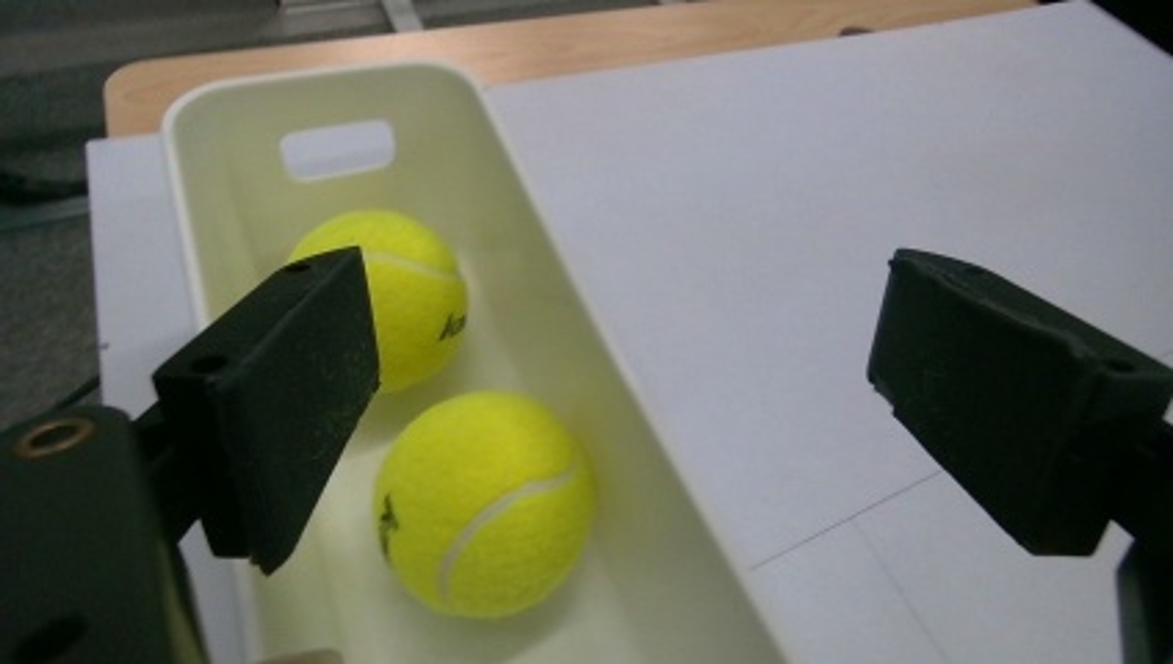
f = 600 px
**Compared to 10 centimeters, is the tennis ball @ [482, 485] wider? Answer in JSON.**
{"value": false}

**How far does the camera sit from the tennis ball @ [482, 485], in cm? Answer in JSON.**
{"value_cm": 16.7}

